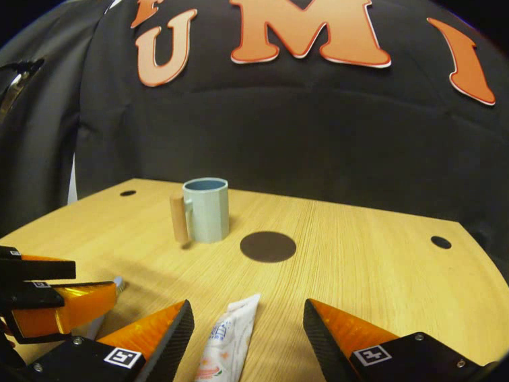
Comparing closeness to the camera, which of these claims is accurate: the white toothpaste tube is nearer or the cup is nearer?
the white toothpaste tube is nearer

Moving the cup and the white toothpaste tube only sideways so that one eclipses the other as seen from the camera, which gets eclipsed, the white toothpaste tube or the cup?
the cup

